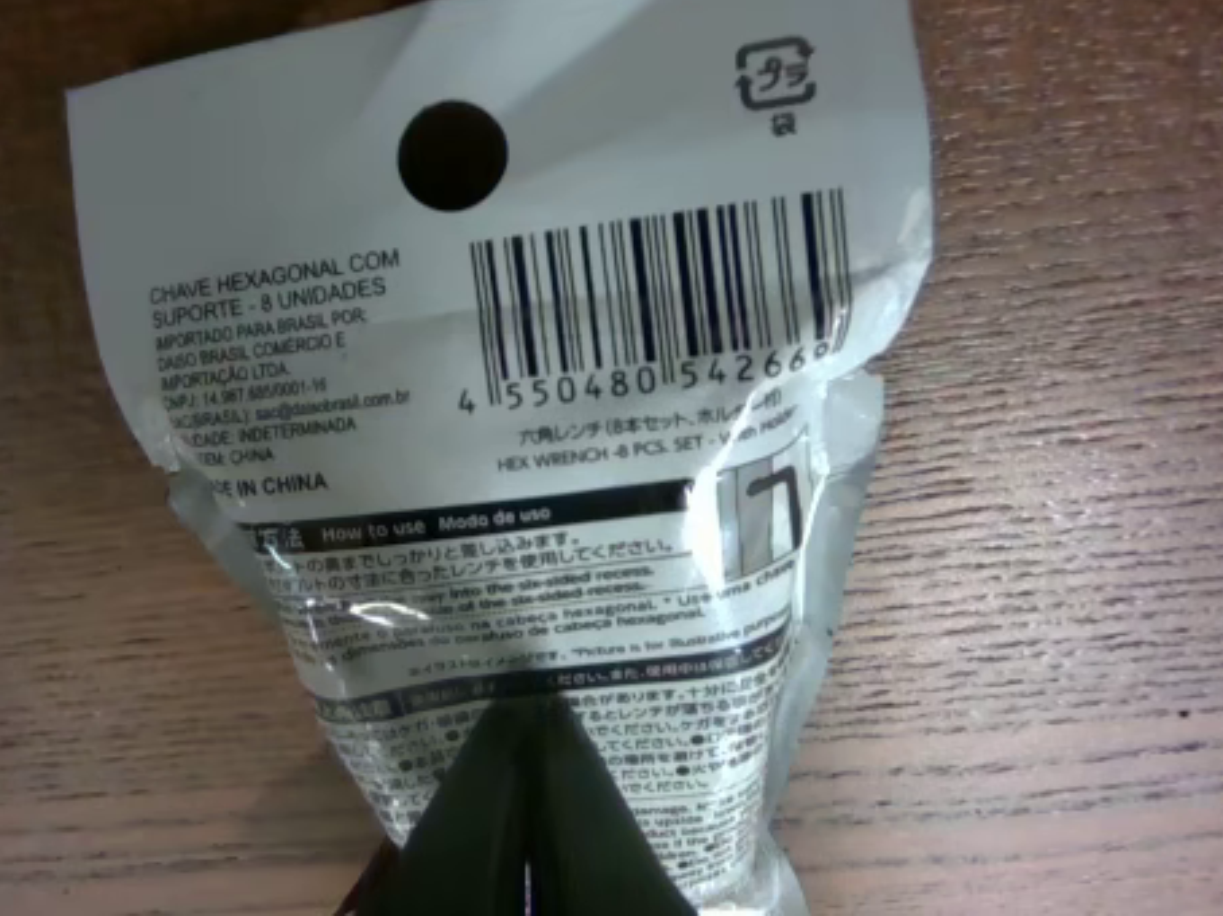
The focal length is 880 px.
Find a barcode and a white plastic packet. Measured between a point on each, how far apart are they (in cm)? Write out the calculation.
Barcode: at (658, 292), depth ≈ 7.8 cm
White plastic packet: at (510, 227), depth ≈ 7.8 cm
Offset across the image ≈ 1.4 cm
Depth offset = 7.8 − 7.8 = 0.0 cm
Total distance = √(offset across the image² + depth offset²) = √(1.4² + 0.0²) = 1.4 cm
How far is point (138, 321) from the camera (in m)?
0.083
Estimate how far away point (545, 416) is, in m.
0.080
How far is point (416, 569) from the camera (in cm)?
8.5
